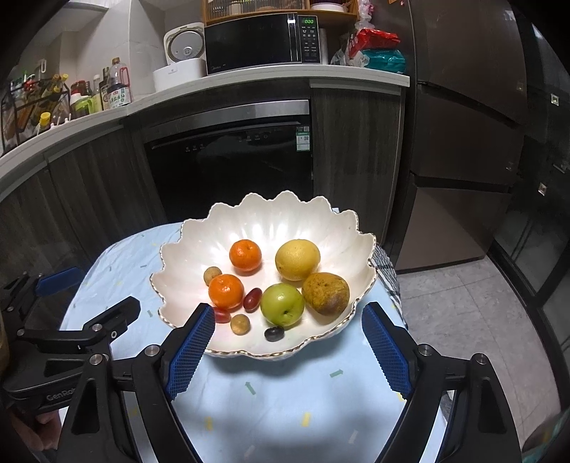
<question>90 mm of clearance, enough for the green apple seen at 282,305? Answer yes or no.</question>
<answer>Yes</answer>
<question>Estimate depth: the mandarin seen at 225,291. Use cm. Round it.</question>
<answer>25 cm from the camera.</answer>
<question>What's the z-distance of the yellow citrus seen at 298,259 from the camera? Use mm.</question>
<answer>It's roughly 266 mm from the lens.</answer>
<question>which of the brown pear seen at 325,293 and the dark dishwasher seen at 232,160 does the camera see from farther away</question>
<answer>The dark dishwasher sits farther back.</answer>
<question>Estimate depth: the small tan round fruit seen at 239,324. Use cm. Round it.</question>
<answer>Estimated at 23 cm.</answer>
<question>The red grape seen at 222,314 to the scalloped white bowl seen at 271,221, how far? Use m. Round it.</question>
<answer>Looks like 0.19 m.</answer>
